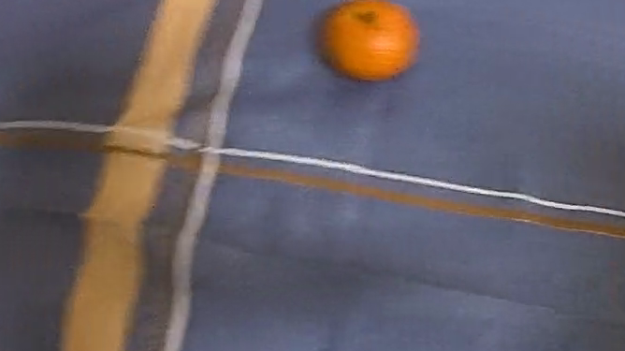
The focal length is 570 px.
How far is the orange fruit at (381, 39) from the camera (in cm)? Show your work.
Actual size: about 3.8 cm
Edges: (321, 39), (417, 39)
Size in pixels = 417 - 321 = 96 px
Depth = focal length * actual size / size in pixels = 570 * 3.8 / 96 = 22.6 cm
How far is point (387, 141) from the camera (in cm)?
22.1
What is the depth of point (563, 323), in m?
0.19
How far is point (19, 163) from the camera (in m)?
0.23
